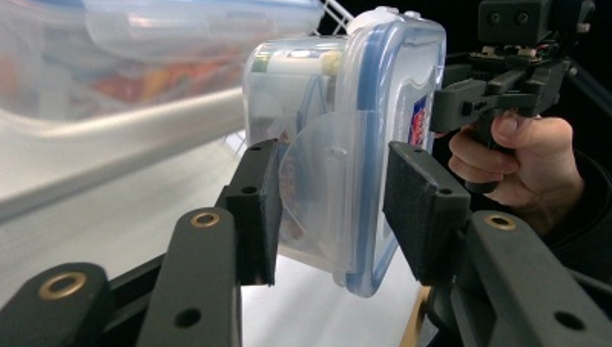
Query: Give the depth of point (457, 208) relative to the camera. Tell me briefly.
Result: In this image, the depth of point (457, 208) is roughly 7.8 centimeters.
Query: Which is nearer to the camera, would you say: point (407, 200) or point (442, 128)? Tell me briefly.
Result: Comparing point (407, 200) with point (442, 128), the nearer to the camera is point (407, 200).
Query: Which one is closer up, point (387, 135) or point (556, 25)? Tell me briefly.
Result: Of point (387, 135) and point (556, 25), the lower depth value goes to point (387, 135).
